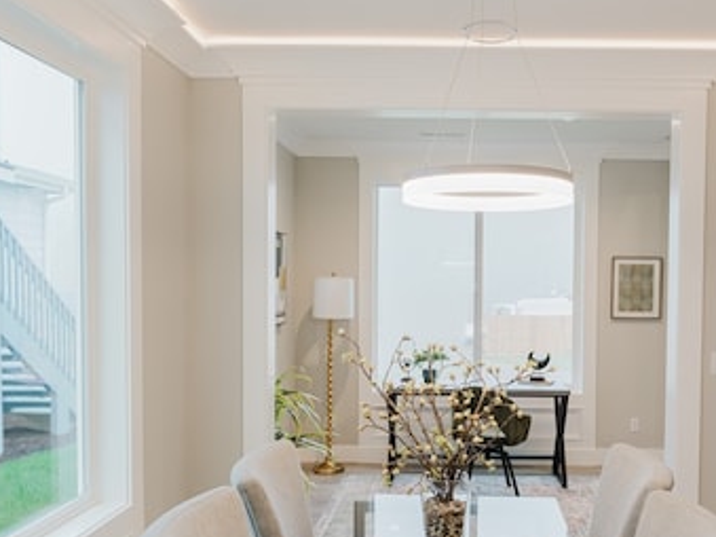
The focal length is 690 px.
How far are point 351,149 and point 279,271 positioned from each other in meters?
1.21

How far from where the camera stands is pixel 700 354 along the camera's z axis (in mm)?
3214

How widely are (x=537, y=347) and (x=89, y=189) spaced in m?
3.99

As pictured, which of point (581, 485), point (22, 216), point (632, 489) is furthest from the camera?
point (581, 485)

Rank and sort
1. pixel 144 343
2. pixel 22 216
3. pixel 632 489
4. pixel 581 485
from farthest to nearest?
pixel 581 485
pixel 144 343
pixel 22 216
pixel 632 489

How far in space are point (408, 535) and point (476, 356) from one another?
350 cm

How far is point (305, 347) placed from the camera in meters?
5.91

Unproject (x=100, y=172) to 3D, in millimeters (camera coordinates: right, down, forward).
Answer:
(-1006, -374, 2932)

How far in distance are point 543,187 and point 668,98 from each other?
163 cm

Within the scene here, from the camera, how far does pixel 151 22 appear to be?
2982mm

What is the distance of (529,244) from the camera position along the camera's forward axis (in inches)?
229

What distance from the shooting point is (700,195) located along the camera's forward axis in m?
3.24

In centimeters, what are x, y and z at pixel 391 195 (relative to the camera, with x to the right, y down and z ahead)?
(31, -62, 599)

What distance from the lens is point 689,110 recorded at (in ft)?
10.7

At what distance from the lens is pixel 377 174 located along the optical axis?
5800 millimetres

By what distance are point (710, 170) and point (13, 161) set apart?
9.81ft

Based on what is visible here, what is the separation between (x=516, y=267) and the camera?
5841 mm

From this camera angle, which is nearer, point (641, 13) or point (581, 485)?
point (641, 13)

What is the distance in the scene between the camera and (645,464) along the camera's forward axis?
6.73ft

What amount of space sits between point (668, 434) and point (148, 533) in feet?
8.96

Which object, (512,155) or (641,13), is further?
(512,155)

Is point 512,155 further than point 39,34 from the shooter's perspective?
Yes

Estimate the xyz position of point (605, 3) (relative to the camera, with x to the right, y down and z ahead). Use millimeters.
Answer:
(1012, -1077, 2754)
